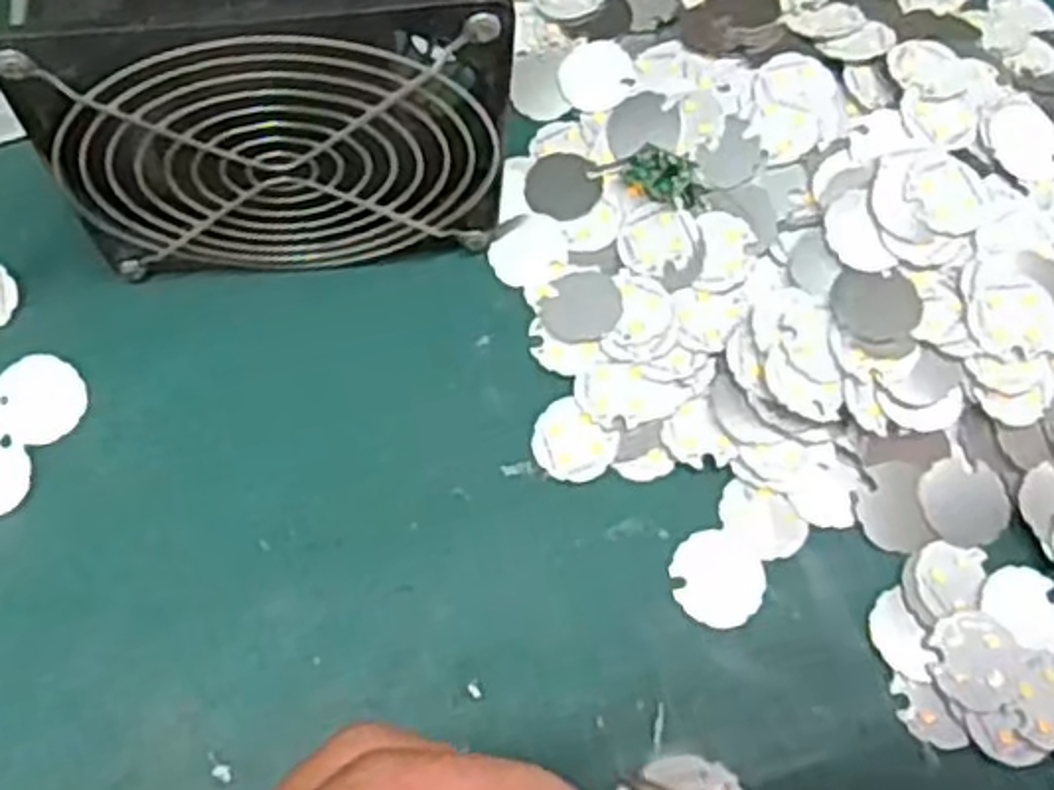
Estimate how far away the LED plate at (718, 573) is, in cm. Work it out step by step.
Opposite edges: (717, 528), (717, 630)
Real size ≈ 2.8 cm
Size in pixels = 630 - 528 = 102 px
Focal length ≈ 1130 px
Depth = focal length * real size / size in pixels = 1130 * 2.8 / 102 = 31.0 cm
